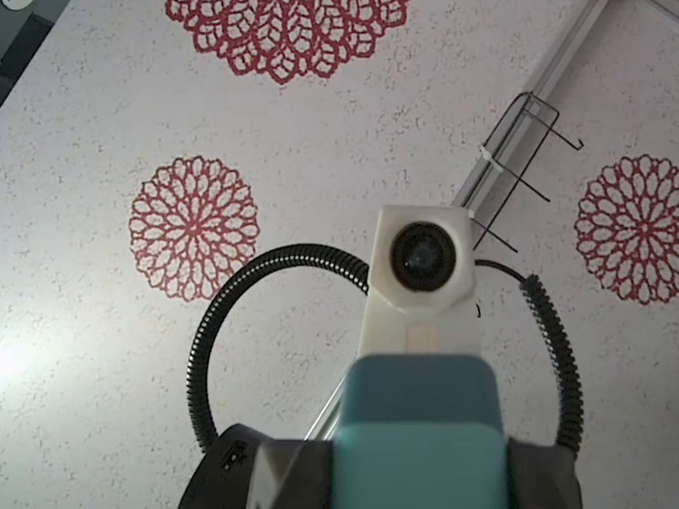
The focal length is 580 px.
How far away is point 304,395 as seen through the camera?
0.768 meters

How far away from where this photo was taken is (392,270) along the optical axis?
0.568ft

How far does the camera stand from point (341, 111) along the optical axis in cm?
72.9

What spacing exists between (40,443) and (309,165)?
47.6 centimetres

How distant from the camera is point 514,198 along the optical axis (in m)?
0.700

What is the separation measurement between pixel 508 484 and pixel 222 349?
2.360 feet

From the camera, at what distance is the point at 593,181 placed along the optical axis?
679 millimetres

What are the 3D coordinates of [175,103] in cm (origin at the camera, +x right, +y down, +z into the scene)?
(-21.0, -18.6, 76.7)

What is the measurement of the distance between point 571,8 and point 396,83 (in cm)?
23.7

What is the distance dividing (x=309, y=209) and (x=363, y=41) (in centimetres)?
21.2

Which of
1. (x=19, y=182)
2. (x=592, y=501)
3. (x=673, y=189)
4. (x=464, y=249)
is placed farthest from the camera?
(x=19, y=182)

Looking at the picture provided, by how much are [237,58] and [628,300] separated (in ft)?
1.869

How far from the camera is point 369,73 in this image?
0.718 m

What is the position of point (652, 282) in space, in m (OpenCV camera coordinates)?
(0.384, 0.033, 0.678)

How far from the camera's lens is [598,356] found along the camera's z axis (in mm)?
699

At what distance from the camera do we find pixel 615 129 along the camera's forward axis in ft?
2.189

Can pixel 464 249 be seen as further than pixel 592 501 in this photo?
No

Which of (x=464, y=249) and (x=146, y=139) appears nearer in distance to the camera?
(x=464, y=249)

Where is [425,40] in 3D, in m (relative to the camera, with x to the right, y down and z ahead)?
(0.109, -0.253, 0.699)

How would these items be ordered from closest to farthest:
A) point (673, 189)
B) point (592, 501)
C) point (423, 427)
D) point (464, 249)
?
point (423, 427) < point (464, 249) < point (673, 189) < point (592, 501)

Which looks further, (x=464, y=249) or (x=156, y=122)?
(x=156, y=122)

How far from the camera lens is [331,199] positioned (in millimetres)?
743

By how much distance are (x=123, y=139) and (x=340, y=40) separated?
30.7 cm
